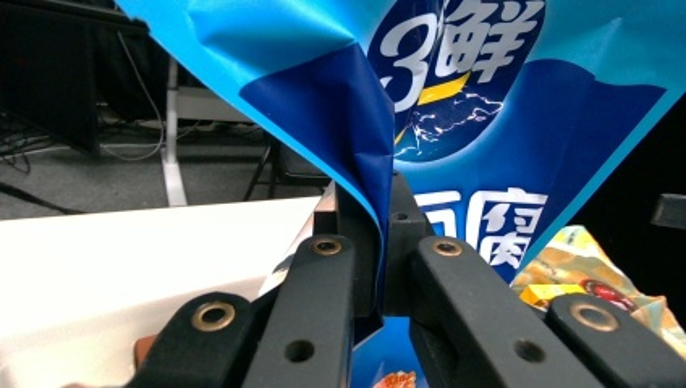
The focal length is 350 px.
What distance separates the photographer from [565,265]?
1.416ft

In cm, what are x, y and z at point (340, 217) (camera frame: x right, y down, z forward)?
(-0.1, 0.6, 8.8)

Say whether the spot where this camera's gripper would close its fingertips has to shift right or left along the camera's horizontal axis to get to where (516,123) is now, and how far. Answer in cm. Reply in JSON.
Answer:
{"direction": "right", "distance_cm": 5.3}

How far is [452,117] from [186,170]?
1746 mm

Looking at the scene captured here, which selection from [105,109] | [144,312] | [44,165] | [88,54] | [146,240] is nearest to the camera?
[144,312]

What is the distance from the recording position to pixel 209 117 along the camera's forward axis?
5.373 feet

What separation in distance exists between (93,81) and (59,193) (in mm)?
446

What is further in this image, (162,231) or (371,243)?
(162,231)

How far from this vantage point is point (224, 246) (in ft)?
1.372

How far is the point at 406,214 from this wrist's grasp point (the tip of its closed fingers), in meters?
0.028

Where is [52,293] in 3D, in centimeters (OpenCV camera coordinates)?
(-26.3, 9.0, 31.5)

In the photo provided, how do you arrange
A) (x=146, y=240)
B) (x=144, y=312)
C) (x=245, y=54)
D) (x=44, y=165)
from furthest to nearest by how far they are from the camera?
(x=44, y=165), (x=146, y=240), (x=144, y=312), (x=245, y=54)

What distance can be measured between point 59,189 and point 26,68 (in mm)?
469

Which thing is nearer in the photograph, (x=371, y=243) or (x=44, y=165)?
(x=371, y=243)

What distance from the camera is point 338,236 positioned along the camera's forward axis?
0.081 metres

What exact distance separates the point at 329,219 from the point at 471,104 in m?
0.066

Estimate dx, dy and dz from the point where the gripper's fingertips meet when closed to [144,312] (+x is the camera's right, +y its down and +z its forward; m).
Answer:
(-0.142, 0.077, 0.122)

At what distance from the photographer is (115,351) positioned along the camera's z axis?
233mm

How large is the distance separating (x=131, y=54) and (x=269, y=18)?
6.216ft

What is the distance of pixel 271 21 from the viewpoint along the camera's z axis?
6.5 cm

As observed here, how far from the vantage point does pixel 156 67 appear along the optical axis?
1.641 metres

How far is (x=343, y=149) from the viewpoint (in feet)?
0.266

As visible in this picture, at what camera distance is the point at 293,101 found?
0.075m

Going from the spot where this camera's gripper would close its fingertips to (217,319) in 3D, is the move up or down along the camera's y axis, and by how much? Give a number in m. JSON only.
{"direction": "down", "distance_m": 0.020}

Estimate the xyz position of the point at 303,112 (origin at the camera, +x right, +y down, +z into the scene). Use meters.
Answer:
(-0.009, -0.018, 0.076)

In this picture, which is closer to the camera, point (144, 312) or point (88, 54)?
point (144, 312)

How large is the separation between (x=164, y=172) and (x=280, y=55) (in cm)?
170.8
